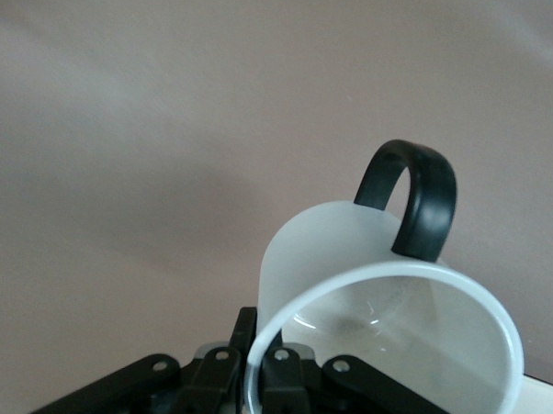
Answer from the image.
Is there a black loop handle in this image? (yes/no) yes
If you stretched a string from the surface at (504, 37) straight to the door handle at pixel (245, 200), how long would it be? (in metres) I don't see any door handle in this image.
